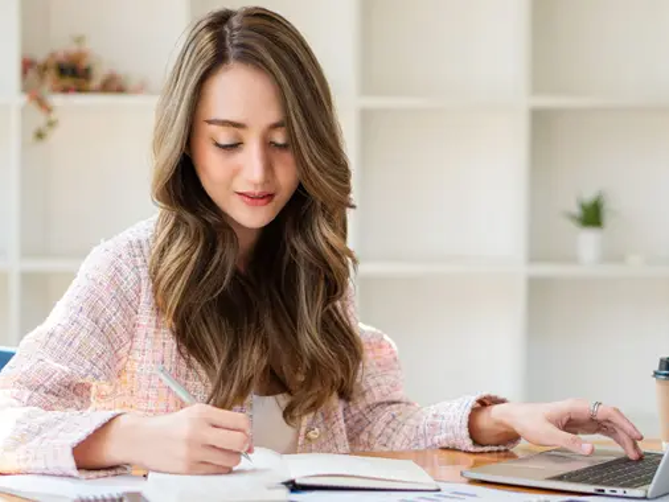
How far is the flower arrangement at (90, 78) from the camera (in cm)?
362.8
